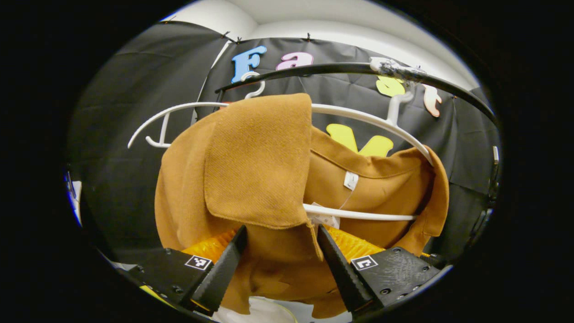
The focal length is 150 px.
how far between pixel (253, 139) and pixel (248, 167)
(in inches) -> Looks like 0.7 in.
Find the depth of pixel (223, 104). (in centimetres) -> About 20.8 cm from the camera.
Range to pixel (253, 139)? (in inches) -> It's about 3.2 in away.
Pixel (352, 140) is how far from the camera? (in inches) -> Maybe 23.2 in.
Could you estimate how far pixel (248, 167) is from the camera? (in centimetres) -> About 7.9 cm.
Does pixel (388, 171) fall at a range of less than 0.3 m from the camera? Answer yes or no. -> yes
